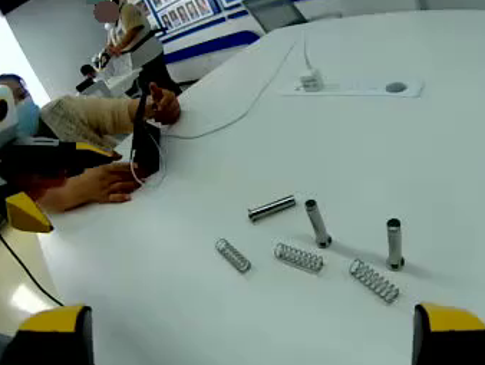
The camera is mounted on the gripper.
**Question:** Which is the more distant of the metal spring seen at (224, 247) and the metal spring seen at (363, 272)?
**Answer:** the metal spring seen at (224, 247)

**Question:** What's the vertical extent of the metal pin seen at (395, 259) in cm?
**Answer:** 5.5 cm

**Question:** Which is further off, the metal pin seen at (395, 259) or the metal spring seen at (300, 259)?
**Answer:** the metal spring

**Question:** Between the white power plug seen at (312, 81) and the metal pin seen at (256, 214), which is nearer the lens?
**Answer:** the metal pin

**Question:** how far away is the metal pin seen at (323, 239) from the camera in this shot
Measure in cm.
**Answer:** 28.4 cm

